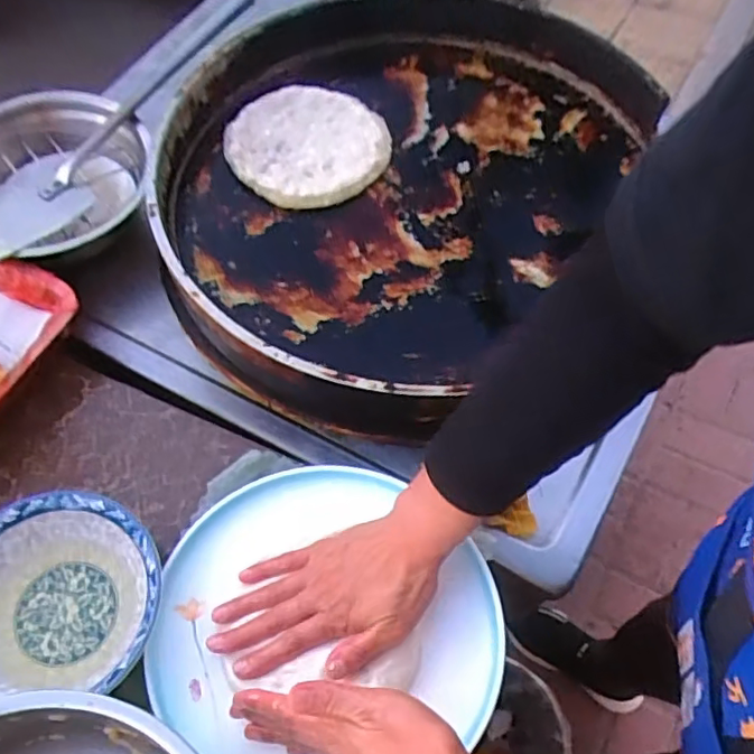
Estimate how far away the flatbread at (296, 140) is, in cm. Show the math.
Opposite edges: (222, 147), (391, 147)
Physical size ≈ 18.6 cm
Size in the image = 391 − 222 = 169 px
Focal length ≈ 660 px
Distance from the camera = focal length × physical size ÷ size in the image = 660 × 18.6 ÷ 169 = 72.6 cm
